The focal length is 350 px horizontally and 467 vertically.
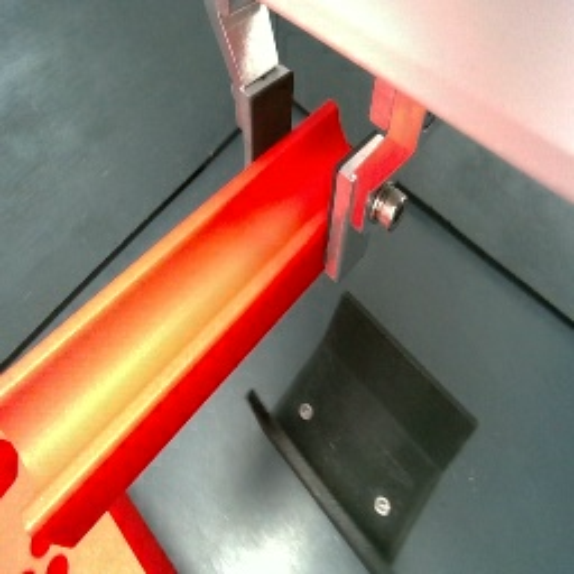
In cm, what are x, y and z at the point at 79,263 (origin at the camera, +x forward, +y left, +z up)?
(34.8, 20.0, 2.0)

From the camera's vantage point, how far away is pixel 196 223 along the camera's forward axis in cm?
13.0

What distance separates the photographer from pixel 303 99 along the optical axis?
1.333 ft

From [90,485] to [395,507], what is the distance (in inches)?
8.77

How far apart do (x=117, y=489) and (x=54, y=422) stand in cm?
2.5

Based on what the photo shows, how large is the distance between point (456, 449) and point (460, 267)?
13.4 centimetres

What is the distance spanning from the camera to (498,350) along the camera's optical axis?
0.296m

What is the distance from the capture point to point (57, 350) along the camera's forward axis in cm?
10.6

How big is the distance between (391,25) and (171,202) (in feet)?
1.148

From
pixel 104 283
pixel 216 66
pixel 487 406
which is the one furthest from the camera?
pixel 216 66

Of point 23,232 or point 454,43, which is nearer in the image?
point 454,43

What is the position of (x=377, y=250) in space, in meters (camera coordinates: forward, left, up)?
(0.342, -0.095, 0.029)

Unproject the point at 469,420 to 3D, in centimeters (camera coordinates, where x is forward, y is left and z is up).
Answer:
(24.4, -13.3, -6.9)

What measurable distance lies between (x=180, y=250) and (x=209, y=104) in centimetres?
30.2

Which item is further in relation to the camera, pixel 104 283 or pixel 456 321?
pixel 104 283

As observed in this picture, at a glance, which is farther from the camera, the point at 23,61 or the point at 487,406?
the point at 23,61

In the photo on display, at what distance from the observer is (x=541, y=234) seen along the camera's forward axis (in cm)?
29.7

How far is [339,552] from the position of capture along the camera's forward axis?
0.834 ft

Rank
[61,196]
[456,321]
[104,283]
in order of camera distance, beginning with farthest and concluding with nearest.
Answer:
[104,283] → [61,196] → [456,321]

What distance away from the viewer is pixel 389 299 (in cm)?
32.2

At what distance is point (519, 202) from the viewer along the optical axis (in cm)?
30.3

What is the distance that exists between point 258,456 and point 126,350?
0.637ft

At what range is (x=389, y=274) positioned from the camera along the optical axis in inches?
13.04
